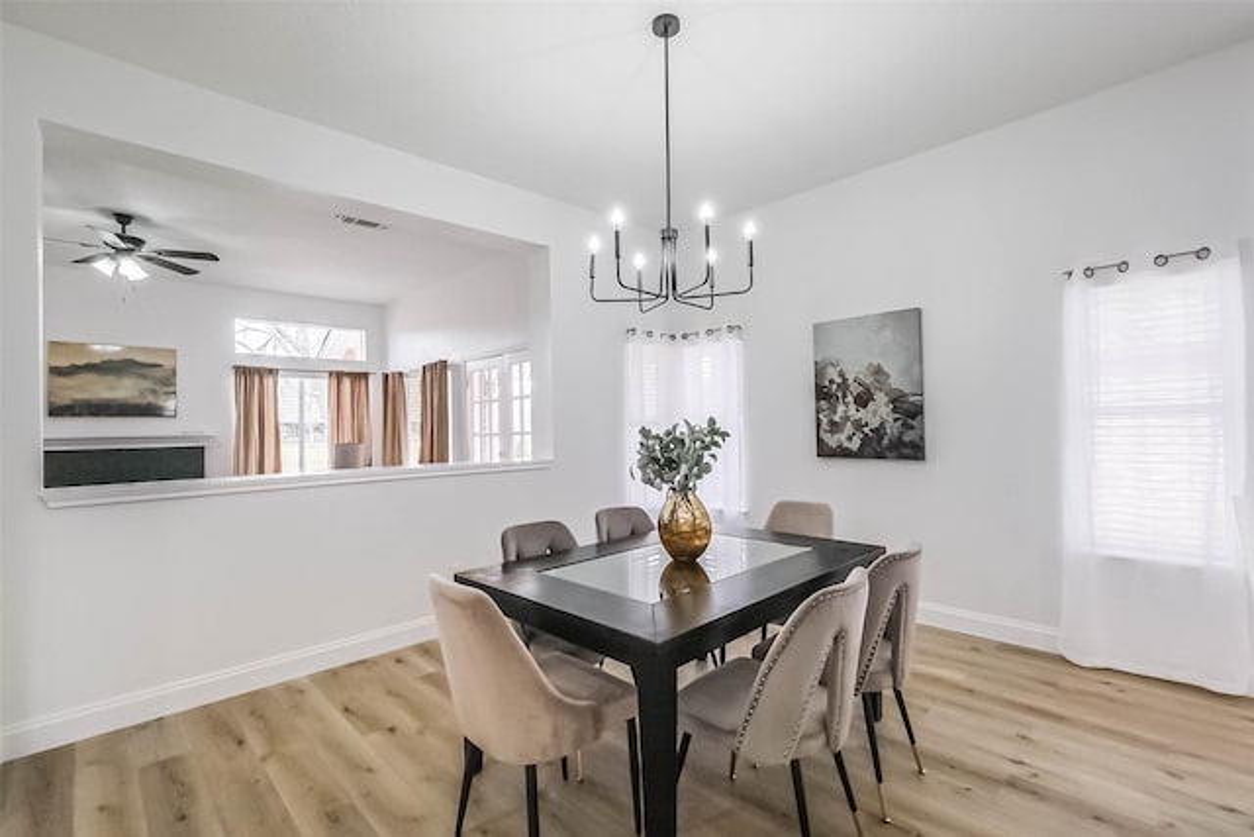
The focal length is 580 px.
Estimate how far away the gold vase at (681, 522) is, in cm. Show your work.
Endpoints: (684, 489), (684, 564)
Actual size ≈ 29.4 cm
Size in pixels = 564 − 489 = 75 px
Depth = focal length × actual size ÷ size in pixels = 580 × 29.4 ÷ 75 = 227.4 cm
